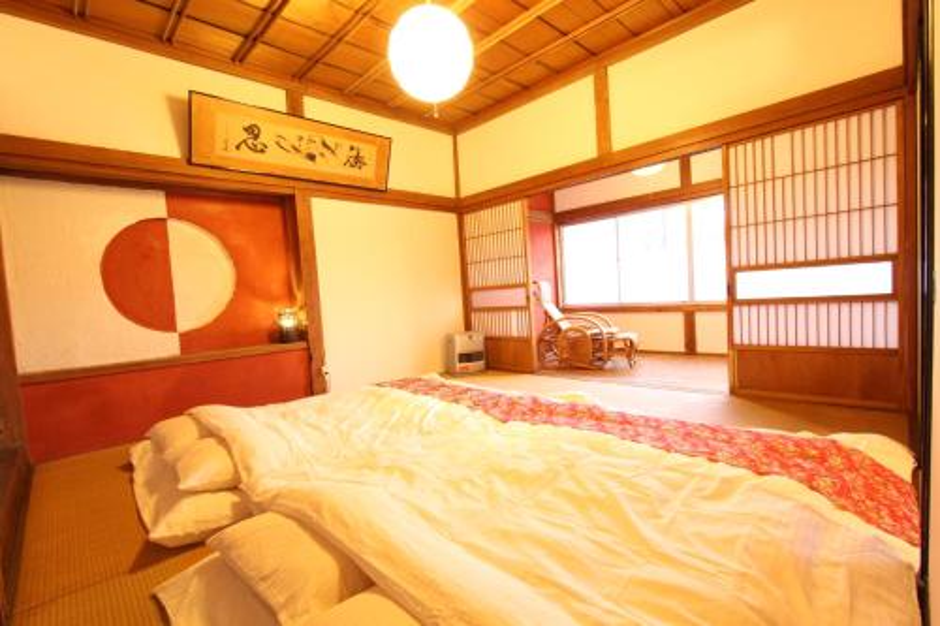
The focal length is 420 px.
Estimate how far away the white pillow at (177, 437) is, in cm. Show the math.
Edge pixels: (155, 451), (196, 421)
Physical span ~ 21.4 cm
Span in the image = sqrt((196 - 155)**2 + (451 - 421)**2) = 51 px
Distance from the camera = focal length * physical span / span in the image = 420 * 21.4 / 51 = 176.2 cm
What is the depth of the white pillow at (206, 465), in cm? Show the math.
Edge pixels: (175, 468), (236, 469)
Physical span ~ 21.0 cm
Span in the image = sqrt((236 - 175)**2 + (469 - 468)**2) = 61 px
Distance from the camera = focal length * physical span / span in the image = 420 * 21.0 / 61 = 144.6 cm
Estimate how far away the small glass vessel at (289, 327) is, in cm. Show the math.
Edge pixels: (286, 307), (291, 342)
Physical span ~ 32.5 cm
Span in the image = sqrt((291 - 286)**2 + (342 - 307)**2) = 35 px
Distance from the camera = focal length * physical span / span in the image = 420 * 32.5 / 35 = 390.0 cm
